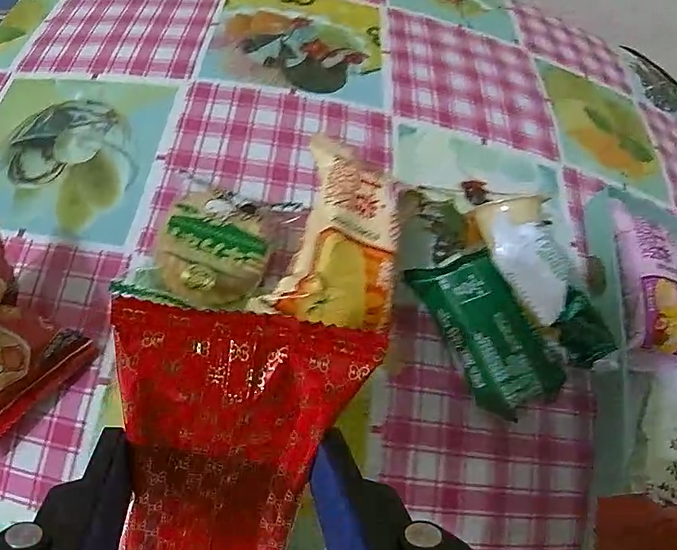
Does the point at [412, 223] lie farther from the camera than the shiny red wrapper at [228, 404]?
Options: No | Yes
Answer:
Yes
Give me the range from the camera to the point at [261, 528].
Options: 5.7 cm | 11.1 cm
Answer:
11.1 cm
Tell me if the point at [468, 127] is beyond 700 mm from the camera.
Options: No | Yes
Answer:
No
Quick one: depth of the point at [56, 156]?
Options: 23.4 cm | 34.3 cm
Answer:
23.4 cm
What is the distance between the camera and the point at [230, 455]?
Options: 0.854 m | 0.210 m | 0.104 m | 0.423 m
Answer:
0.104 m
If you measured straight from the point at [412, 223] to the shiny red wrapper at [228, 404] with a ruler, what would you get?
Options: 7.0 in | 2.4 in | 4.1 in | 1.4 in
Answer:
7.0 in
